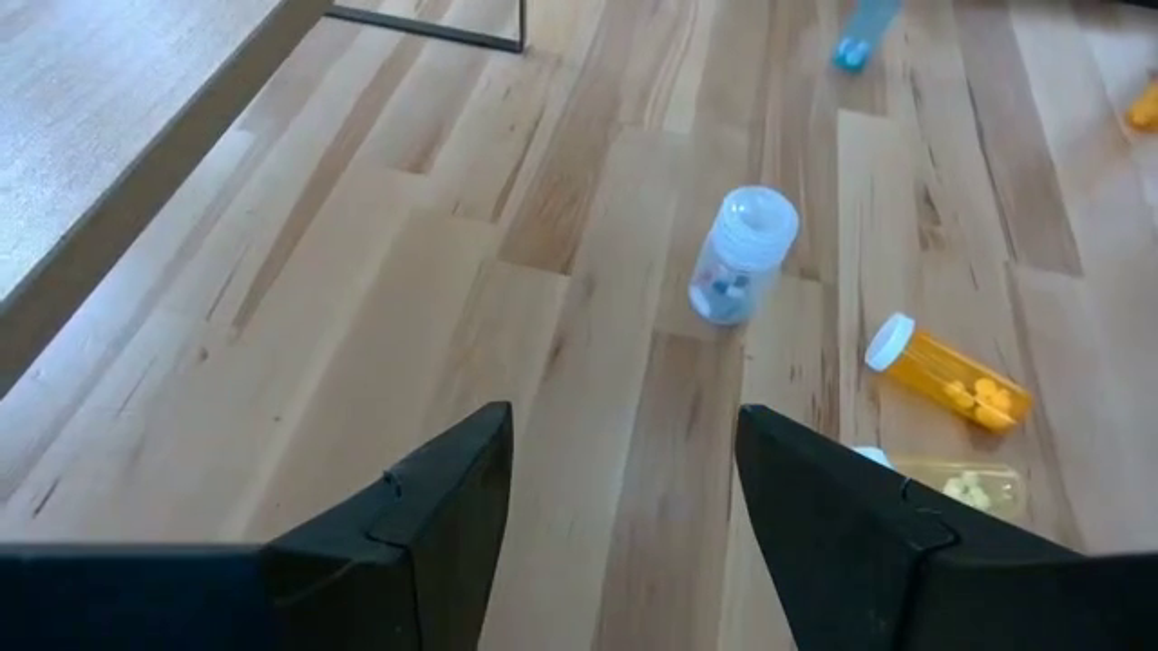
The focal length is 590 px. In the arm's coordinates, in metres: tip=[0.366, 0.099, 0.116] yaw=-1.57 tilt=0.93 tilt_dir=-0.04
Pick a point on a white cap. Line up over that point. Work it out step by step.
White cap: pixel (894, 333)
Going straight down, the gripper lands at: (592, 573)
Gap right in the image: about 0.131 m
Gap up in the image: about 0.094 m
Image right, in the arm's axes = (cos(yaw), sin(yaw)) = (cos(-1.57), sin(-1.57)) = (0.001, -1.000)
Image up, in the arm's axes = (-sin(yaw), cos(yaw)) = (1.000, 0.001)
Move = gap right * image right + gap up * image up = 0.131 * (0.001, -1.000) + 0.094 * (1.000, 0.001) = (0.094, -0.131) m
New position = tip + move = (0.366, 0.099) + (0.094, -0.131) = (0.460, -0.032) m
Distance to move = sqrt(0.094^2 + (-0.131)^2) = 0.161 m
Lined up before moving (within 0.02 m)? 0.161 >= 0.02, so no
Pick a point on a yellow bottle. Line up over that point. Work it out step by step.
Yellow bottle: pixel (967, 387)
Going straight down, the gripper lands at: (592, 573)
Gap right in the image: about 0.164 m
Gap up in the image: about 0.074 m
Image right, in the arm's axes = (cos(yaw), sin(yaw)) = (cos(-1.57), sin(-1.57)) = (0.001, -1.000)
Image up, in the arm's axes = (-sin(yaw), cos(yaw)) = (1.000, 0.001)
Move = gap right * image right + gap up * image up = 0.164 * (0.001, -1.000) + 0.074 * (1.000, 0.001) = (0.074, -0.164) m
New position = tip + move = (0.366, 0.099) + (0.074, -0.164) = (0.440, -0.065) m
Distance to move = sqrt(0.074^2 + (-0.164)^2) = 0.180 m
Lined up before moving (within 0.02 m)? 0.180 >= 0.02, so no
